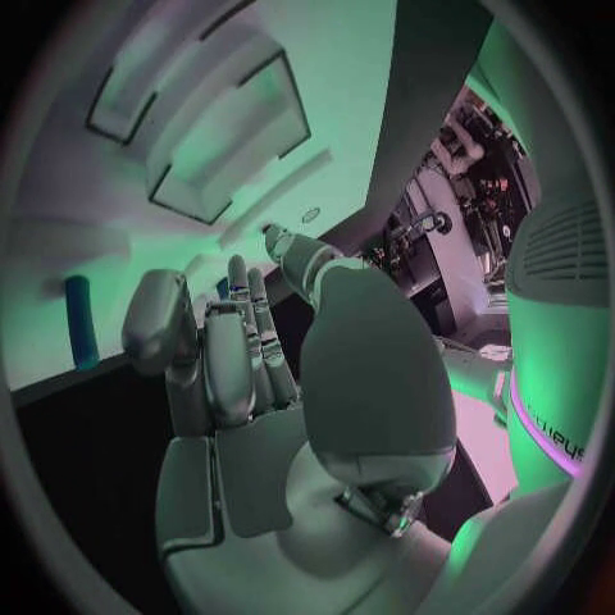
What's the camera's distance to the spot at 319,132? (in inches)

3.5

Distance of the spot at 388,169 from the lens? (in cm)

18.0

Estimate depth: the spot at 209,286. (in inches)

7.4

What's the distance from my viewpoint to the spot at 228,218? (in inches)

4.7

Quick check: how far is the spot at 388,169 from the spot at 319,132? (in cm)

14.4

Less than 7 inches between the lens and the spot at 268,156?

Yep

